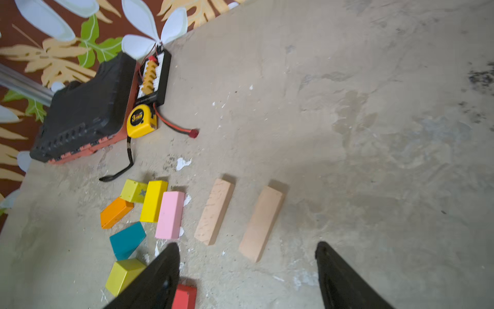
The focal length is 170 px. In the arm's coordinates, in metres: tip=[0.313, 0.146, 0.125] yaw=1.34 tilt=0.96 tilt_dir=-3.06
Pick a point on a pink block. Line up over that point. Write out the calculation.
Pink block: at (172, 202)
Going straight down, the gripper lands at: (287, 245)
Offset right in the image ≈ -0.156 m
Offset up in the image ≈ 0.053 m
Image right, in the arm's axes = (cos(yaw), sin(yaw)) = (cos(1.34), sin(1.34)) = (0.229, 0.973)
Image up, in the arm's axes = (-sin(yaw), cos(yaw)) = (-0.973, 0.229)
Move = offset right · image right + offset up · image up = -0.156 · (0.229, 0.973) + 0.053 · (-0.973, 0.229) = (-0.087, -0.140) m
Goal = tip + move = (0.313, 0.146) + (-0.087, -0.140) = (0.226, 0.006) m
Length of the move = √((-0.087)² + (-0.140)²) = 0.165 m
Lined up before the move (within 0.02 m)? 0.165 ≥ 0.02, so no
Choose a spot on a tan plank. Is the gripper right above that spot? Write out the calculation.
Tan plank: at (270, 201)
Going straight down, the gripper lands at: (287, 245)
Offset right in the image ≈ -0.011 m
Offset up in the image ≈ 0.044 m
Image right, in the arm's axes = (cos(yaw), sin(yaw)) = (cos(1.34), sin(1.34)) = (0.229, 0.973)
Image up, in the arm's axes = (-sin(yaw), cos(yaw)) = (-0.973, 0.229)
Move = offset right · image right + offset up · image up = -0.011 · (0.229, 0.973) + 0.044 · (-0.973, 0.229) = (-0.045, -0.001) m
Goal = tip + move = (0.313, 0.146) + (-0.045, -0.001) = (0.268, 0.145) m
Length of the move = √((-0.045)² + (-0.001)²) = 0.045 m
Lined up (within 0.02 m)? 0.045 ≥ 0.02, so no
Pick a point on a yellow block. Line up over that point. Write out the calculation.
Yellow block: at (157, 187)
Going straight down, the gripper lands at: (287, 245)
Offset right in the image ≈ -0.192 m
Offset up in the image ≈ 0.077 m
Image right, in the arm's axes = (cos(yaw), sin(yaw)) = (cos(1.34), sin(1.34)) = (0.229, 0.973)
Image up, in the arm's axes = (-sin(yaw), cos(yaw)) = (-0.973, 0.229)
Move = offset right · image right + offset up · image up = -0.192 · (0.229, 0.973) + 0.077 · (-0.973, 0.229) = (-0.119, -0.169) m
Goal = tip + move = (0.313, 0.146) + (-0.119, -0.169) = (0.194, -0.023) m
Length of the move = √((-0.119)² + (-0.169)²) = 0.207 m
Lined up before the move (within 0.02 m)? 0.207 ≥ 0.02, so no
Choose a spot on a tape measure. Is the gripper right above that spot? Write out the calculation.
Tape measure: at (141, 121)
Going straight down, the gripper lands at: (287, 245)
Offset right in the image ≈ -0.244 m
Offset up in the image ≈ 0.195 m
Image right, in the arm's axes = (cos(yaw), sin(yaw)) = (cos(1.34), sin(1.34)) = (0.229, 0.973)
Image up, in the arm's axes = (-sin(yaw), cos(yaw)) = (-0.973, 0.229)
Move = offset right · image right + offset up · image up = -0.244 · (0.229, 0.973) + 0.195 · (-0.973, 0.229) = (-0.246, -0.193) m
Goal = tip + move = (0.313, 0.146) + (-0.246, -0.193) = (0.067, -0.047) m
Length of the move = √((-0.246)² + (-0.193)²) = 0.313 m
Lined up (within 0.02 m)? 0.313 ≥ 0.02, so no
